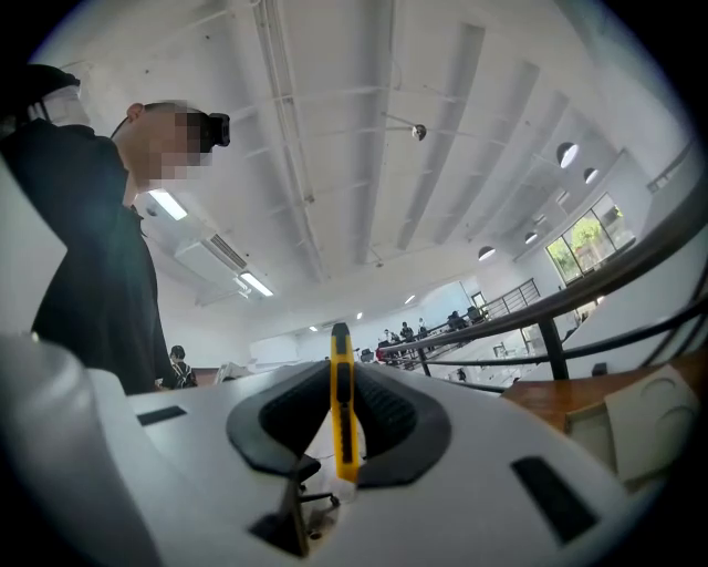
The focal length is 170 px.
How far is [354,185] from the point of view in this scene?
2886 millimetres

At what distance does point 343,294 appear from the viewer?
4986 mm

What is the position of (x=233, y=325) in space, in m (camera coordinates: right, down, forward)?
(-3.238, 1.226, 4.133)

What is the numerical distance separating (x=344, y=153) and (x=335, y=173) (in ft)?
1.217

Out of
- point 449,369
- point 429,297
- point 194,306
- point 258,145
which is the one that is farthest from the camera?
point 429,297

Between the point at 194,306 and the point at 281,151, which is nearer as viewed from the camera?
the point at 281,151

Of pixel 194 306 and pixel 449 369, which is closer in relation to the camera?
pixel 194 306

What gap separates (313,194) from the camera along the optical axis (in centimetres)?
267.2

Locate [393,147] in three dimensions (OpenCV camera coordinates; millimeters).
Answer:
(792, -2354, 2422)

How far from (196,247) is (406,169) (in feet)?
12.888

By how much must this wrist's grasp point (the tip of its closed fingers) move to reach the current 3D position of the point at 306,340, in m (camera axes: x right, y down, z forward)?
(-1.499, 2.095, 5.729)

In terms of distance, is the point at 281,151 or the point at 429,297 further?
the point at 429,297

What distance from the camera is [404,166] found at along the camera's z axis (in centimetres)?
283.8

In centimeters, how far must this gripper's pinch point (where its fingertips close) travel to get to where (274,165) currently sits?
282.9

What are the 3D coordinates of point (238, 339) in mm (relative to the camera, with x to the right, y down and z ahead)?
(-3168, 1664, 4187)

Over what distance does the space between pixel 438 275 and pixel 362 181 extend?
382.8 centimetres

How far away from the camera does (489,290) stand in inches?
195.15

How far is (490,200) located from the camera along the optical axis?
3928 mm

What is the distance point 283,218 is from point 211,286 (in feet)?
8.007

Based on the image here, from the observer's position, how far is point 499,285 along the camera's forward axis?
194.60 inches

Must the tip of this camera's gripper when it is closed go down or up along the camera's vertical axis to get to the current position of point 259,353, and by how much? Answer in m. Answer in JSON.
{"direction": "down", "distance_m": 2.253}

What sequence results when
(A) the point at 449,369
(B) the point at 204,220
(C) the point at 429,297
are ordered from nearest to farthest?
(B) the point at 204,220
(A) the point at 449,369
(C) the point at 429,297

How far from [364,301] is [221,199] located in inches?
163.97

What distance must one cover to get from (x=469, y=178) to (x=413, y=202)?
5.533 feet

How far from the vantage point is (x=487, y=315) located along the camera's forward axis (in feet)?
16.205

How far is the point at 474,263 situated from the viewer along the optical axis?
507.7 centimetres

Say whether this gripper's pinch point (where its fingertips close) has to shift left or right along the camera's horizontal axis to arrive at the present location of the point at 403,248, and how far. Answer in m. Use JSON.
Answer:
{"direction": "right", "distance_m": 1.788}
